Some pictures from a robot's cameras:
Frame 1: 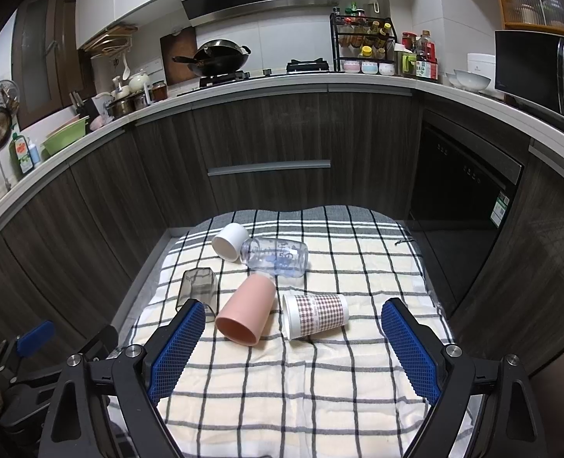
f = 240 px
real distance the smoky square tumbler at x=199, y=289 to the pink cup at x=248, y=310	152 millimetres.
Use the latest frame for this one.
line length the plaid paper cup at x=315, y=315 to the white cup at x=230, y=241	234 millimetres.
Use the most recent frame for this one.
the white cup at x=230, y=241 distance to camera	472 millimetres.
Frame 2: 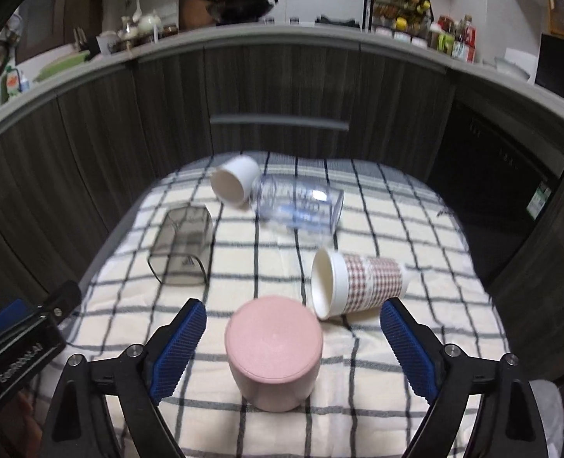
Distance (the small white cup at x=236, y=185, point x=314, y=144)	696 millimetres.
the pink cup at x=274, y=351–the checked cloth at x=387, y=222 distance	306 millimetres.
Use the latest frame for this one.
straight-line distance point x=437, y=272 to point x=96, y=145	1121 millimetres.
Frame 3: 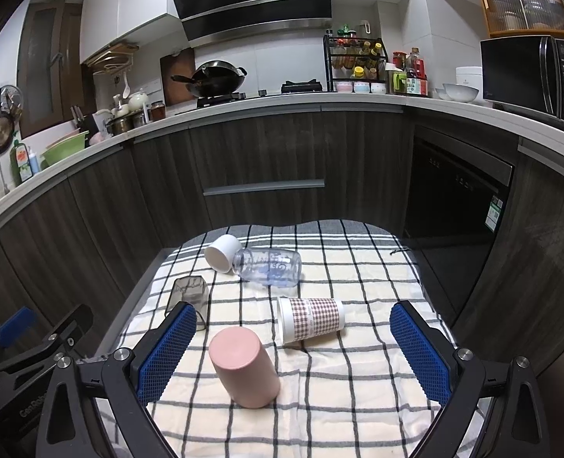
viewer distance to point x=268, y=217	1165 millimetres.
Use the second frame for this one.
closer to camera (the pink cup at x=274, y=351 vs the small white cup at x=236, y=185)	The pink cup.
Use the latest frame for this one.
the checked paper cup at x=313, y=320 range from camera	308 millimetres.
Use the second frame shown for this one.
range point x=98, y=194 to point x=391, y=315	1067 millimetres.
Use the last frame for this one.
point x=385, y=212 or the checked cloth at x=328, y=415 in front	The checked cloth at x=328, y=415.
